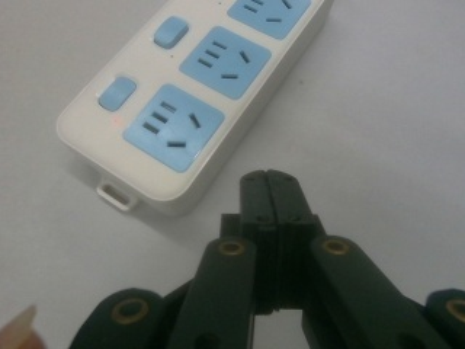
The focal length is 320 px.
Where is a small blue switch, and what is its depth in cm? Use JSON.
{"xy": [115, 92], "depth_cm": 14.6}
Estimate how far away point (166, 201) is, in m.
0.129
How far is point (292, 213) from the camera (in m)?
0.084
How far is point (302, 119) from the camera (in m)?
0.176
